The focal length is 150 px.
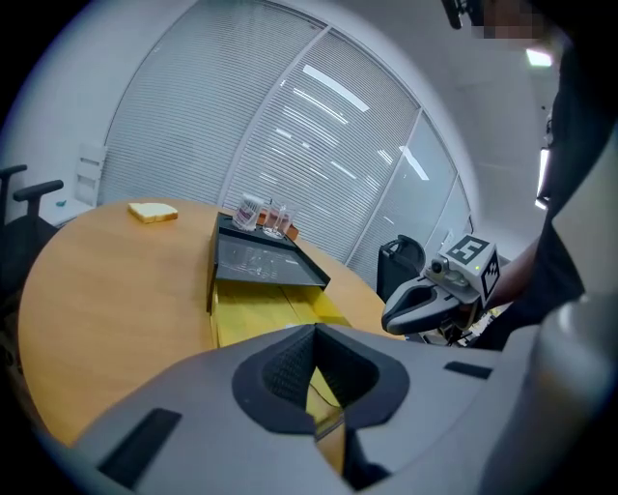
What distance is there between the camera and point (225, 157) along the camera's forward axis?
2.348 feet

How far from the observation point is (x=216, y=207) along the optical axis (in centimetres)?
69.0

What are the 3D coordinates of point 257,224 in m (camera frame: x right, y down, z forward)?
(-0.149, -0.066, 0.390)

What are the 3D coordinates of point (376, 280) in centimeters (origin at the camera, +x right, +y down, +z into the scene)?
(73.3, 36.4, 153.1)

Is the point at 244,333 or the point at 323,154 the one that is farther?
the point at 323,154

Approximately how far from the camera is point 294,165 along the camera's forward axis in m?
0.872

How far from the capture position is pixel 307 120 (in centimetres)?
77.0

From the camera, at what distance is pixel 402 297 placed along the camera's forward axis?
191 millimetres

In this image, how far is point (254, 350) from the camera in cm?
6.6

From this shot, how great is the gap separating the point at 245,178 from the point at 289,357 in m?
0.978

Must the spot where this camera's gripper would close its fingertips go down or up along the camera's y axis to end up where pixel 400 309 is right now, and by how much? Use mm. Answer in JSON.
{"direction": "down", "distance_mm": 34}

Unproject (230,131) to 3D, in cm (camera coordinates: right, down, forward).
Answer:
(-48.0, -70.2, 66.2)

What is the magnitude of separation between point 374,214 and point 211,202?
1223 millimetres

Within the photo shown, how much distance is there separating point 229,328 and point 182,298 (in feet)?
0.292

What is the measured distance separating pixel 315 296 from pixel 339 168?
38.22 inches

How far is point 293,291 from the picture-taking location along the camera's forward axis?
309mm

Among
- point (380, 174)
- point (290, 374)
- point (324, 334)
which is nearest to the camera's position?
point (290, 374)

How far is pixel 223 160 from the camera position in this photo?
71.9 cm

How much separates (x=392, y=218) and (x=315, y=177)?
84.0cm

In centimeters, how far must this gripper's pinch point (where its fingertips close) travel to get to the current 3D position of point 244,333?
12.5

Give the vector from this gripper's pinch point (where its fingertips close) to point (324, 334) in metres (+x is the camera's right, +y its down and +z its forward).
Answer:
(0.002, 0.006, -0.019)

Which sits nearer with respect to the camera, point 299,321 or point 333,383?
point 333,383

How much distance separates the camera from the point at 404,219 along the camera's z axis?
1.321 m

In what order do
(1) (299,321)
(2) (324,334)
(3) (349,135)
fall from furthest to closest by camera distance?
1. (3) (349,135)
2. (1) (299,321)
3. (2) (324,334)

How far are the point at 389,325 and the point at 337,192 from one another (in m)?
1.010

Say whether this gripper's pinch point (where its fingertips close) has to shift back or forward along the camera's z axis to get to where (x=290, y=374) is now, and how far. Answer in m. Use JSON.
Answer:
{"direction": "back", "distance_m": 0.042}

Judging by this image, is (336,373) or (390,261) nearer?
(336,373)
